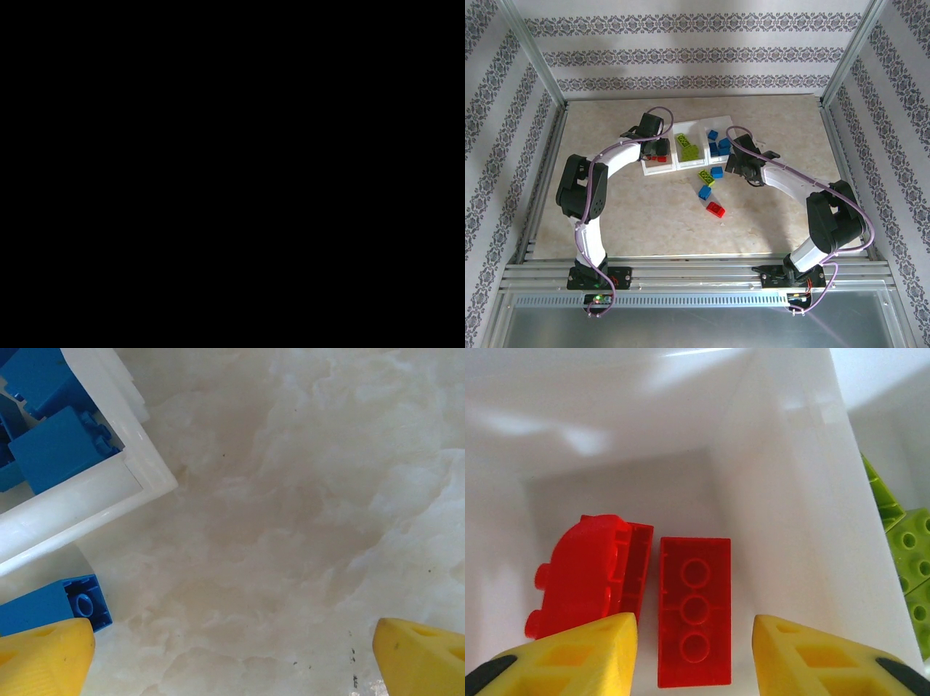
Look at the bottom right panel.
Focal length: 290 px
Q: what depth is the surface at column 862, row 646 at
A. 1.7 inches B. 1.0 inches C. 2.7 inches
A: C.
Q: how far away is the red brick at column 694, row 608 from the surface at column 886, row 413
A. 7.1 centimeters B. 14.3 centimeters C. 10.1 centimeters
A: B.
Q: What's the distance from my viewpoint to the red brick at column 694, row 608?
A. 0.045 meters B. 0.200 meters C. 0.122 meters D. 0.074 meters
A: C.
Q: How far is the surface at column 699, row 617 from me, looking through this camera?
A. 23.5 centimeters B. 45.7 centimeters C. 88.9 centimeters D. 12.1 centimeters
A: D.
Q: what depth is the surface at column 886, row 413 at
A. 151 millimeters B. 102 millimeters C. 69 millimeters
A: A.
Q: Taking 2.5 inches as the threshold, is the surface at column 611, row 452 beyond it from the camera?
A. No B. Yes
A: B.
